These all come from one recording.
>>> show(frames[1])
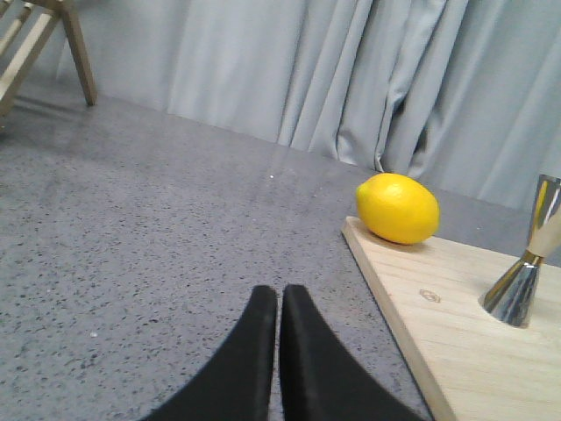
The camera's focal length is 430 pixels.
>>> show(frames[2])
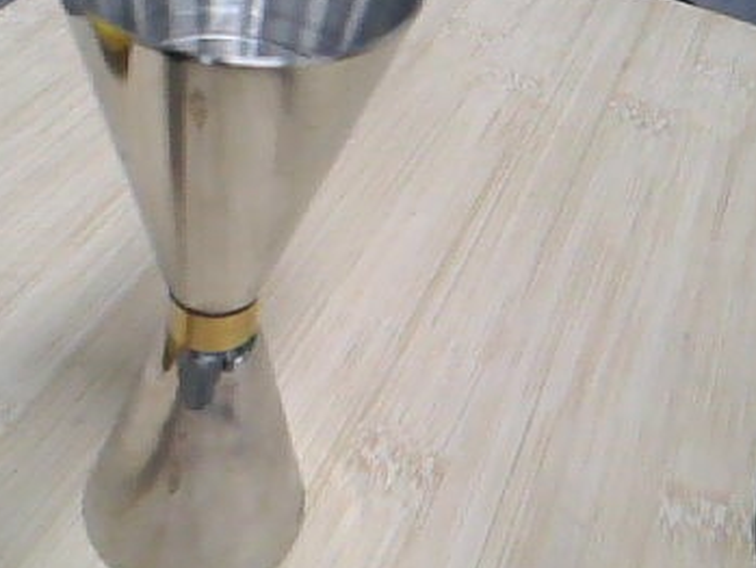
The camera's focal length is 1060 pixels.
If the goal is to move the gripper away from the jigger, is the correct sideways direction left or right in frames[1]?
left
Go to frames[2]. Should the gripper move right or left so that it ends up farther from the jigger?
right
